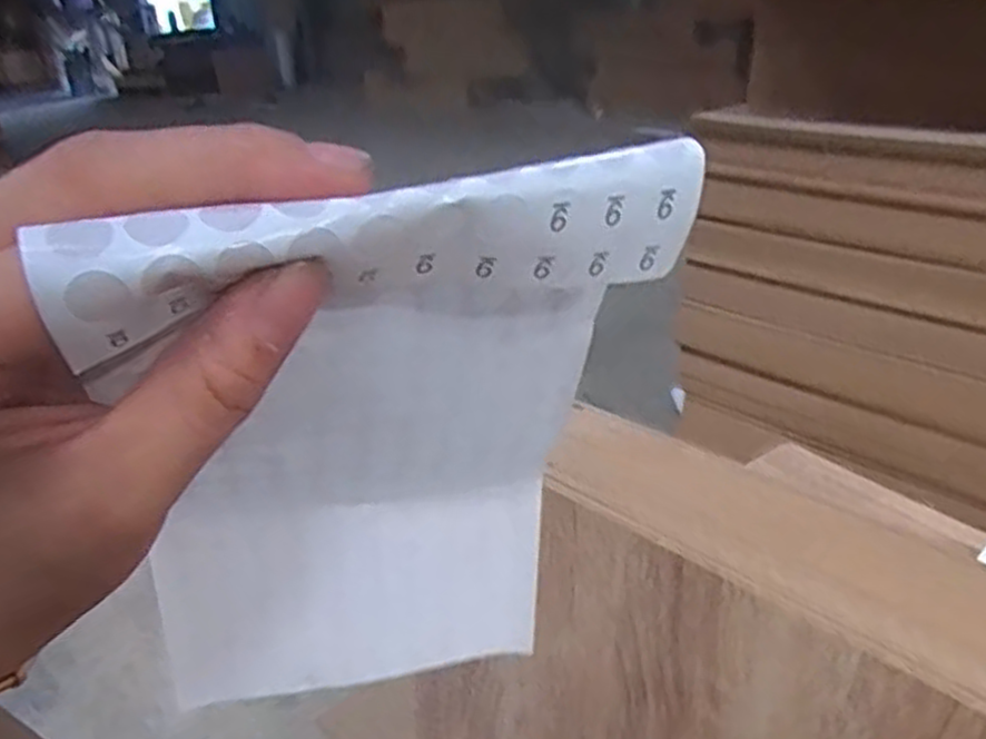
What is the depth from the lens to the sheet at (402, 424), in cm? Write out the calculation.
Edges: (21, 265), (706, 169)
True span across the view ≈ 18.4 cm
Span in the image = √((706 − 21)² + (265 − 169)²) = 692 px
Focal length ≈ 820 px
Distance = focal length × true span ÷ span in the image = 820 × 18.4 ÷ 692 = 21.8 cm
